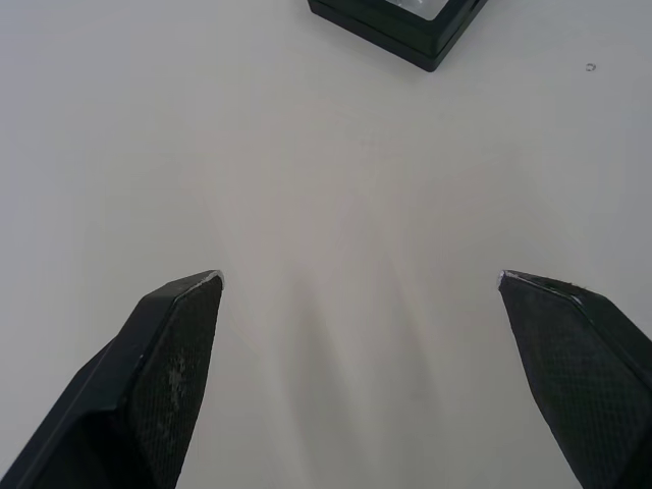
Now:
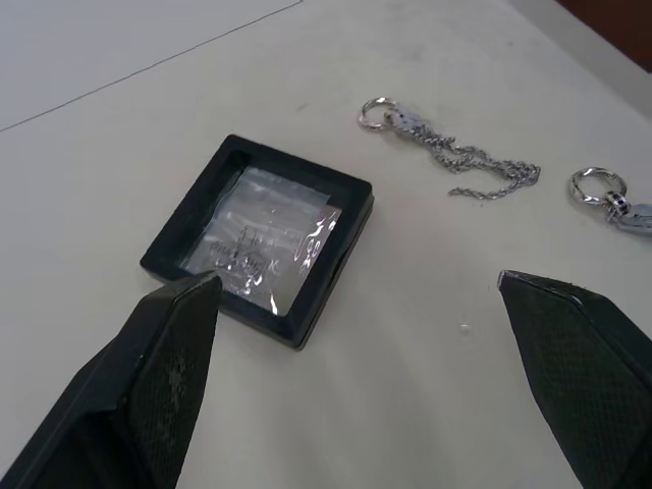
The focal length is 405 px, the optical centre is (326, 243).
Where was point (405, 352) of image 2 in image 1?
[529, 79]
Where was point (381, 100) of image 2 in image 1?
out of view
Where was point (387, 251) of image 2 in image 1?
out of view
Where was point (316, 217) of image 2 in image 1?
out of view
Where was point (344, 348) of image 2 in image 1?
[472, 72]
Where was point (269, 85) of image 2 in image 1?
out of view
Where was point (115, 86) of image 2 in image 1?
out of view
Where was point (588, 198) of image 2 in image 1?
out of view
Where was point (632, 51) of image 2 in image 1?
out of view
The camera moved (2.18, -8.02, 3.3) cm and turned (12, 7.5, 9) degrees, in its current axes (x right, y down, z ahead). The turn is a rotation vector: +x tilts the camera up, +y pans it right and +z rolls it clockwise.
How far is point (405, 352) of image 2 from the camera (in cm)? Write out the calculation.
In image 1: (529, 79)
Lens distortion: small
With the camera's turn undone = (529, 79) rotated by (-12, -7.5, -9) degrees = (438, 154)
Shift in y = 154 - 352 = -198 px
Pixels from centre = 154 - 243 = -89 px
Depth = (focal length * move down - pixels from centre * move ahead) / shift = (405 * (-8.02) - (-89) * 3.3) / (-198) = (-3248.1 - (-293.7)) / (-198) = -2954.4 / (-198) = 14.9 cm
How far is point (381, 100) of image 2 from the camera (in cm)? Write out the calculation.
In image 1: out of view, so can't triangulate
Estimated depth: about 19.7 cm
